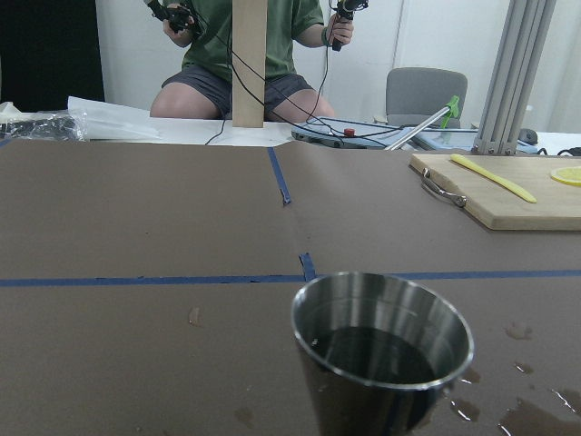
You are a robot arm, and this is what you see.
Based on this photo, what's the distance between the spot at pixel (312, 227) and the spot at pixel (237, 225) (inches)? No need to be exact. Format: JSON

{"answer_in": 3}

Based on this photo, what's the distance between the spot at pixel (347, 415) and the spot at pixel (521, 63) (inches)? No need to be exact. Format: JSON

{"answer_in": 28}

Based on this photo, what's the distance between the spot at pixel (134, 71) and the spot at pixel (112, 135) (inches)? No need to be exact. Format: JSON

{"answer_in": 59}

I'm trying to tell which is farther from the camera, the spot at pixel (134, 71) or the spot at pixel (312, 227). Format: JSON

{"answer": "spot at pixel (134, 71)"}

